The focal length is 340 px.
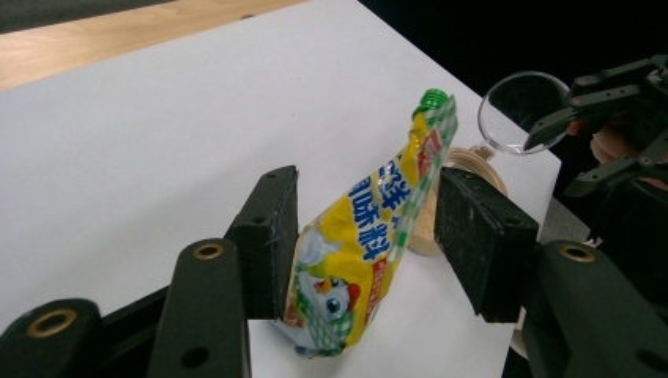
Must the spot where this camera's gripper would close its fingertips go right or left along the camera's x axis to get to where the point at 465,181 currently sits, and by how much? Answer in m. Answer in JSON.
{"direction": "right", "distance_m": 0.027}

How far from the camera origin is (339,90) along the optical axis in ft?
1.55

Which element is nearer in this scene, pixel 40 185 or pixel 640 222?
pixel 40 185

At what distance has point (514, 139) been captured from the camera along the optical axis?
0.33 metres

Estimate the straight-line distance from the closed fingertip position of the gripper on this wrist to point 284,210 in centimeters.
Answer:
3.4

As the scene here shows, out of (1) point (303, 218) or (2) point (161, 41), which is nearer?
(1) point (303, 218)

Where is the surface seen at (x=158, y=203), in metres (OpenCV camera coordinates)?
(-0.149, 0.012, 0.289)

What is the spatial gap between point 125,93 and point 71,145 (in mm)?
78

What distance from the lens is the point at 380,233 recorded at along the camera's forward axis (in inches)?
8.09

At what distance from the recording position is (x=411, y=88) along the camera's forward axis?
1.774ft

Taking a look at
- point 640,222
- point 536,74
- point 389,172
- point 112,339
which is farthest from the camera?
point 640,222

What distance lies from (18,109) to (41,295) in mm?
170

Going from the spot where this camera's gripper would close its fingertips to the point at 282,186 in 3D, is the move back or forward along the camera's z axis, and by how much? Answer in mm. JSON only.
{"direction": "back", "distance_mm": 18}

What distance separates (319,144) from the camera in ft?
1.32

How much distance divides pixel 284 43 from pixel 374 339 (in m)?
0.40

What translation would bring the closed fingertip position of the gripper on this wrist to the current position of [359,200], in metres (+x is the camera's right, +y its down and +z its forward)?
(0.007, 0.006, 0.111)

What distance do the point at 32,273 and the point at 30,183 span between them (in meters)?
0.07

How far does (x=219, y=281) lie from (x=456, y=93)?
23.70 inches

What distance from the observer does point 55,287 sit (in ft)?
0.76

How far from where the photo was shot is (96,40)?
15.20 inches

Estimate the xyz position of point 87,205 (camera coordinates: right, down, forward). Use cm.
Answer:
(-19.4, 1.3, 26.7)

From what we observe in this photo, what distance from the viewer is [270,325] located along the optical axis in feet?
0.89

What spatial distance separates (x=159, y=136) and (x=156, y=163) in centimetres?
3.2

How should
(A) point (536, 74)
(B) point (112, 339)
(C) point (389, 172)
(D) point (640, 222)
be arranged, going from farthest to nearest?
(D) point (640, 222) > (A) point (536, 74) > (C) point (389, 172) > (B) point (112, 339)

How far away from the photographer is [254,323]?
0.878ft

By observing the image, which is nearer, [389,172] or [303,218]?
[389,172]

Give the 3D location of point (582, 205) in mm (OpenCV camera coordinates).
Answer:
(992, 65, 1357)
